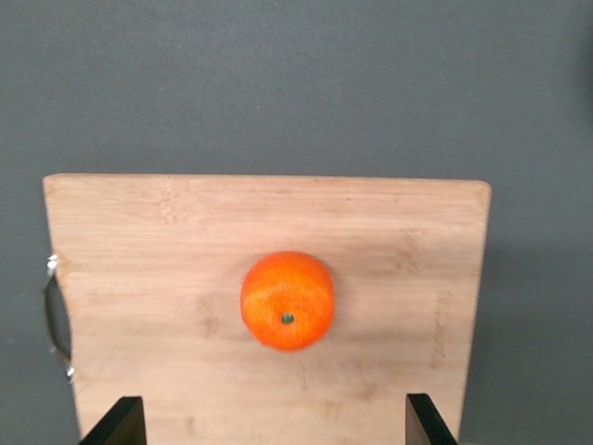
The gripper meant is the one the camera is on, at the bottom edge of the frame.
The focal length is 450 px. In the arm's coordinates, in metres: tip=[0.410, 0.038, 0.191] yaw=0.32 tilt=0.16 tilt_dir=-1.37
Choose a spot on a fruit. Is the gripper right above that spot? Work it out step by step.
Fruit: pixel (287, 291)
Going straight down, the gripper lands at: (293, 300)
Offset right in the image ≈ -0.003 m
Offset up in the image ≈ 0.006 m
Image right, in the arm's axes = (cos(yaw), sin(yaw)) = (cos(0.32), sin(0.32)) = (0.949, 0.315)
Image up, in the arm's axes = (-sin(yaw), cos(yaw)) = (-0.315, 0.949)
Move = offset right × image right + offset up × image up = -0.003 × (0.949, 0.315) + 0.006 × (-0.315, 0.949) = (-0.005, 0.005) m
Goal = tip + move = (0.410, 0.038) + (-0.005, 0.005) = (0.405, 0.043) m
Length of the move = √((-0.005)² + 0.005²) = 0.007 m
Lined up (within 0.02 m)? 0.007 < 0.02, so yes
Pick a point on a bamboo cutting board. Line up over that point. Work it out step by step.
Bamboo cutting board: pixel (157, 250)
Going straight down, the gripper lands at: (293, 300)
Offset right in the image ≈ -0.106 m
Offset up in the image ≈ 0.023 m
Image right, in the arm's axes = (cos(yaw), sin(yaw)) = (cos(0.32), sin(0.32)) = (0.949, 0.315)
Image up, in the arm's axes = (-sin(yaw), cos(yaw)) = (-0.315, 0.949)
Move = offset right × image right + offset up × image up = -0.106 × (0.949, 0.315) + 0.023 × (-0.315, 0.949) = (-0.108, -0.012) m
Goal = tip + move = (0.410, 0.038) + (-0.108, -0.012) = (0.302, 0.026) m
Length of the move = √((-0.108)² + (-0.012)²) = 0.109 m
Lined up before the move (within 0.02 m)? 0.109 ≥ 0.02, so no
